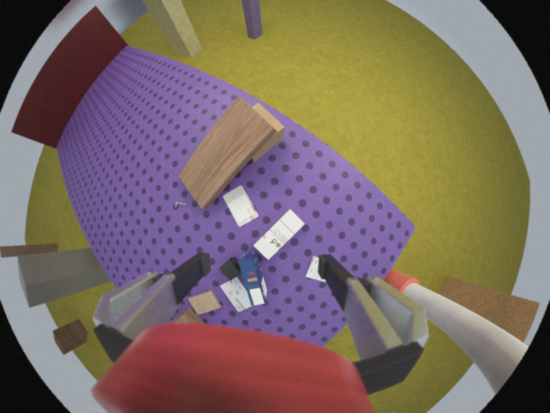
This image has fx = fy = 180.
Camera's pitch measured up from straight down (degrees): 4
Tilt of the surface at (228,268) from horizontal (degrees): 0
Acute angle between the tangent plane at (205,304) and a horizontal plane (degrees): 0
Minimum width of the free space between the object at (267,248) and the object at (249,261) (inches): 0.4
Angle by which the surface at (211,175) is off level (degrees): 21
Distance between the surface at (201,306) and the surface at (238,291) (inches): 4.6
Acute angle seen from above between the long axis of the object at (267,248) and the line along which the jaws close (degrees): 45
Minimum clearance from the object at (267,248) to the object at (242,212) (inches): 1.6
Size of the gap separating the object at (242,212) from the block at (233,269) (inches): 3.0
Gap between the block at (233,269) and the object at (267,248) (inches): 2.5
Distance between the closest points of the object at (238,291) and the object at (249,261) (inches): 0.7
